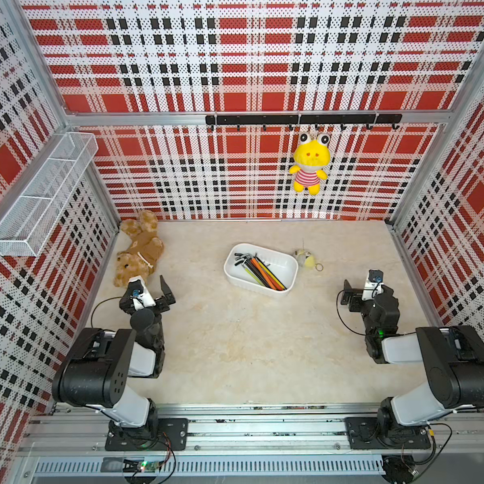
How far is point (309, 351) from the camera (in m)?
0.90
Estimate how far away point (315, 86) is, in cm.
86.3
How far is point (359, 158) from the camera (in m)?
1.07
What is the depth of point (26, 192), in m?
0.72
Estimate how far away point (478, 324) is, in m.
0.85
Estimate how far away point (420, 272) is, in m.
1.13
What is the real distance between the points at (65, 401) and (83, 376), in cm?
4.6
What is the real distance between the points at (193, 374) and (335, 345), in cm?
43.6
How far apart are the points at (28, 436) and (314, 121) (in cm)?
118.2
